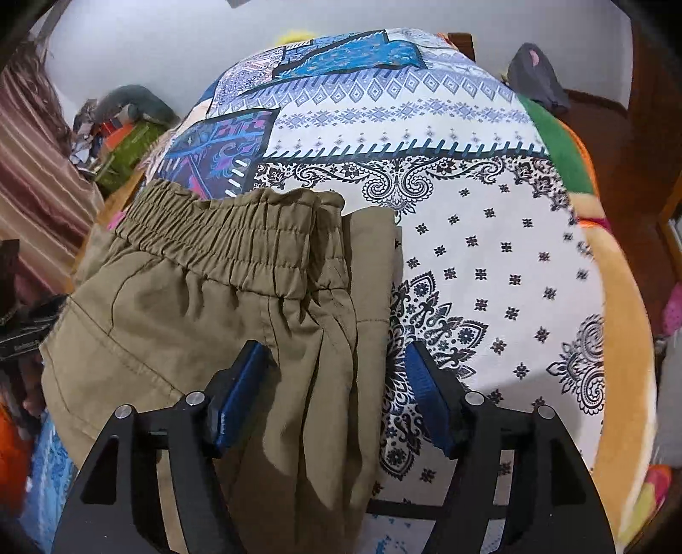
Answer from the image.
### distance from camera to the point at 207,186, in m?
~0.199 metres.

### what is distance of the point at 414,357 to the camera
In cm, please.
~9.8 centimetres.

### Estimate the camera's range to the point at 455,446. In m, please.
~0.057 metres.

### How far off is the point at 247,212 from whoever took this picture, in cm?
~13.5 centimetres.

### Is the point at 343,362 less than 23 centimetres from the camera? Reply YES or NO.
YES.

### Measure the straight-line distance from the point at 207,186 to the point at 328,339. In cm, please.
~17.4 centimetres.

